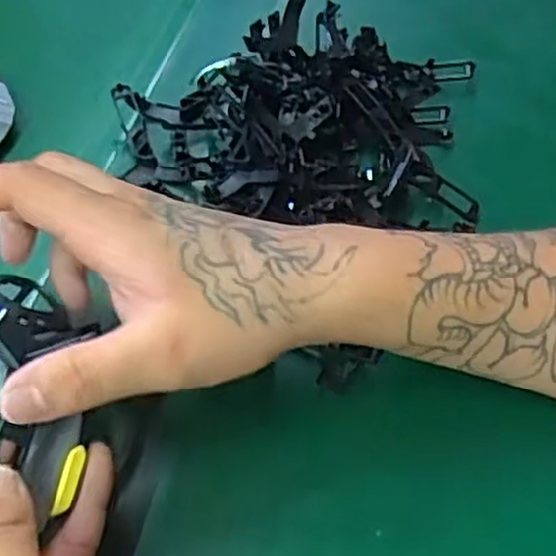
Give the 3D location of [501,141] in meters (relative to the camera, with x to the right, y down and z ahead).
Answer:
(0.142, -0.087, 0.495)

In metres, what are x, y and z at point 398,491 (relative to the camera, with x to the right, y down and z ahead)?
(0.056, 0.098, 0.370)

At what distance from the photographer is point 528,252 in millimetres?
355

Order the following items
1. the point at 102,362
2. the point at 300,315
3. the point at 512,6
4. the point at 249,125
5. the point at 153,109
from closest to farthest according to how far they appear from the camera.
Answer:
the point at 102,362, the point at 300,315, the point at 249,125, the point at 153,109, the point at 512,6

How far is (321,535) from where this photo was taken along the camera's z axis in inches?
14.10

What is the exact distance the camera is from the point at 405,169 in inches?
17.45

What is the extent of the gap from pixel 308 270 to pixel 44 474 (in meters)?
0.130

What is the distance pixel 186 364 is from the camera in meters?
0.298

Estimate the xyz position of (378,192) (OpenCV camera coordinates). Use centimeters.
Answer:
(5.6, -4.8, 43.7)

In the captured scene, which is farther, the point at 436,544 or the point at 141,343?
the point at 436,544

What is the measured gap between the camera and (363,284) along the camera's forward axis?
0.324 m

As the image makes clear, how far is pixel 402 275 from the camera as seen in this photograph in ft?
1.085

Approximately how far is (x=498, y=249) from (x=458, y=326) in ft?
0.140

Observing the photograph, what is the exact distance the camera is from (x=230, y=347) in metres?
0.305

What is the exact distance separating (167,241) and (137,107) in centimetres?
19.3

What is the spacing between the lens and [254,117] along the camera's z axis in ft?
1.398

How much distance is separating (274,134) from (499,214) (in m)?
0.148

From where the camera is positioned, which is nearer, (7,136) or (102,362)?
(102,362)

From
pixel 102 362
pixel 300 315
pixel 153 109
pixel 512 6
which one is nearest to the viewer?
pixel 102 362

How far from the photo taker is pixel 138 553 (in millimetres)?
343

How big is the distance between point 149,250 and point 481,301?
0.468 ft

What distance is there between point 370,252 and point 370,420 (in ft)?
0.308

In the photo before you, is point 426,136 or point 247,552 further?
point 426,136
